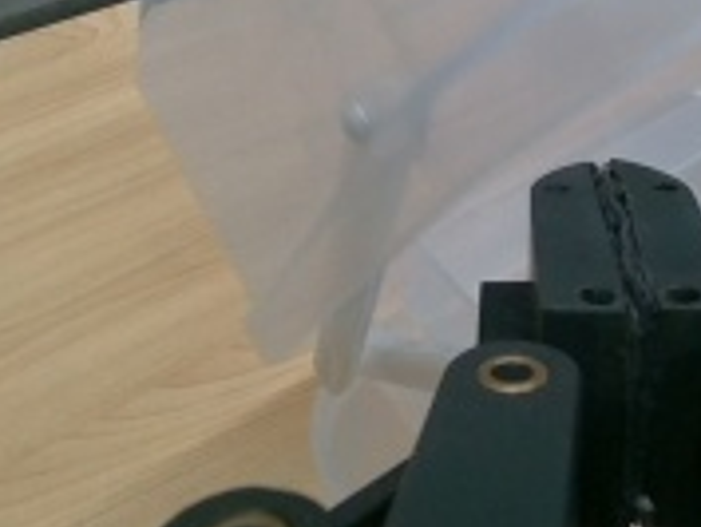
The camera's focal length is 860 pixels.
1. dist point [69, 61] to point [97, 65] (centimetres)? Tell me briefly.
A string stretched from point [69, 61] to point [97, 65] would measure 1.4 cm.
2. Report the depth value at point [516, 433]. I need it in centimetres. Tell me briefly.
The camera sees point [516, 433] at a depth of 6.6 cm.
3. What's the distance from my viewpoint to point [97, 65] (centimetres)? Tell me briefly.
Measured from the camera, point [97, 65] is 47.0 cm away.
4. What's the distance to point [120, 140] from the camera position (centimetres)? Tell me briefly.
Along the camera's viewing axis, point [120, 140] is 43.7 cm out.
